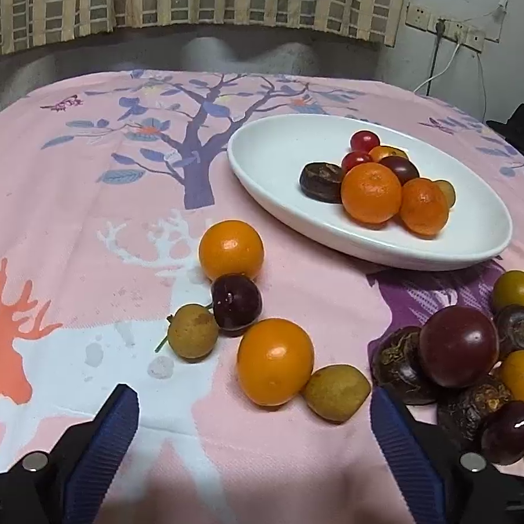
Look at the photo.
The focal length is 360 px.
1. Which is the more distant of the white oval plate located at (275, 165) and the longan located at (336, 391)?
The white oval plate.
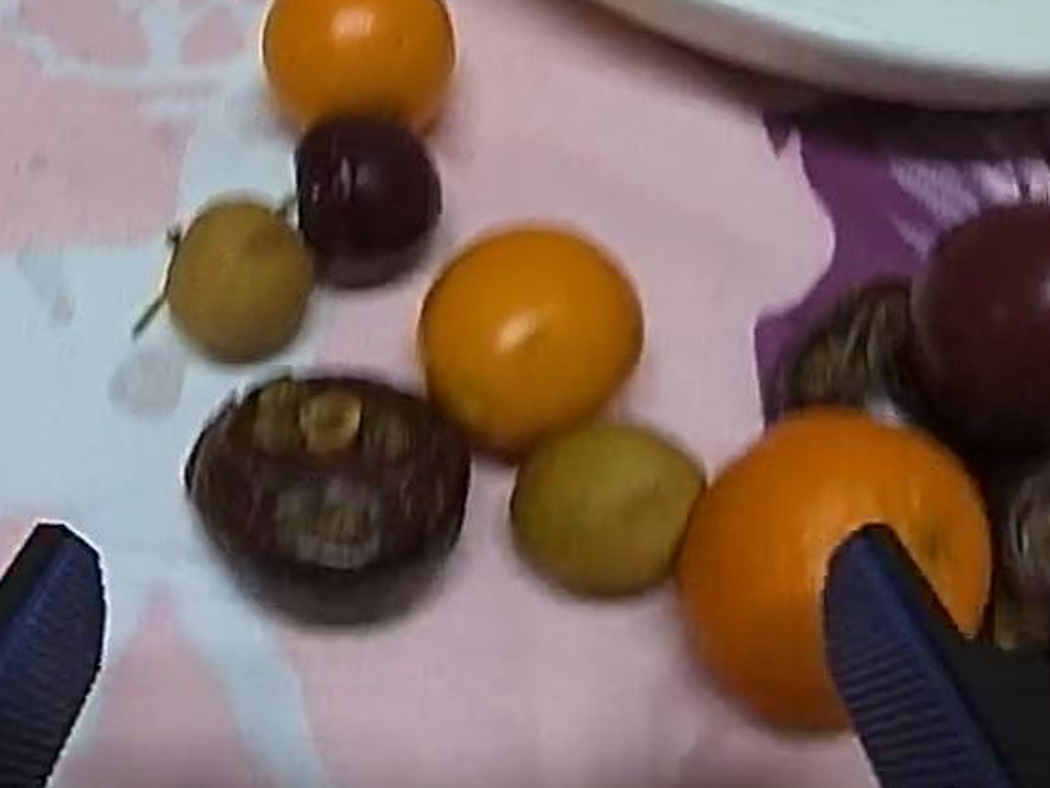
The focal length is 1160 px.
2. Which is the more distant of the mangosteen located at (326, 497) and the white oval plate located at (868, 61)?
The white oval plate.
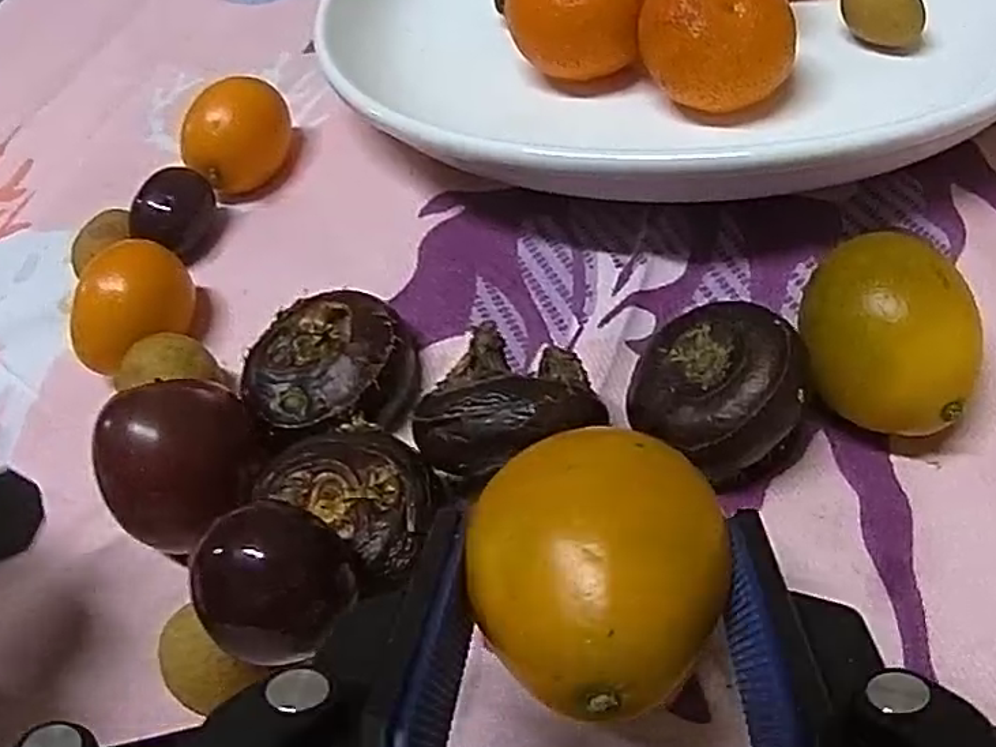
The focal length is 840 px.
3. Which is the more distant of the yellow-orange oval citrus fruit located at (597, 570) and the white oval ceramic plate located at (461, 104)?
The white oval ceramic plate.
